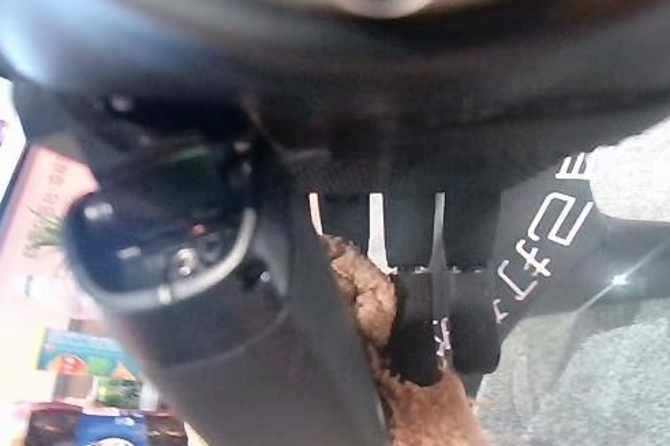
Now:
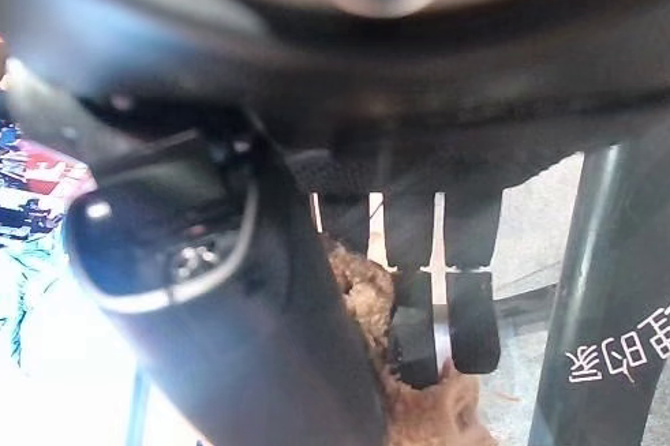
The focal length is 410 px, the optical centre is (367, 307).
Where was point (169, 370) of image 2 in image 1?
on the gripper
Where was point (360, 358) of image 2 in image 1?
on the gripper
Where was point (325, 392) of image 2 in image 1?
on the gripper
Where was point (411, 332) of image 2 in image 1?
moved
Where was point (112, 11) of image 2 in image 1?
on the gripper
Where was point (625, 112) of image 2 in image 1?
on the gripper
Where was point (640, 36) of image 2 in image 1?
on the gripper
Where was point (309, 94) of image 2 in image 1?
on the gripper
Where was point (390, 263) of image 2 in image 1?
moved
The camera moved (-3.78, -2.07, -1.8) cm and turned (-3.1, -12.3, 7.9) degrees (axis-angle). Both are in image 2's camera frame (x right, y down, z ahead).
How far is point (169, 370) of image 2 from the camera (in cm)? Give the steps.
In image 1: it moves with the camera, so can't triangulate
Depth by eye ≈ 6.5 cm
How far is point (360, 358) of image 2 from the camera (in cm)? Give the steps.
In image 1: it moves with the camera, so can't triangulate
Depth by eye ≈ 8.7 cm
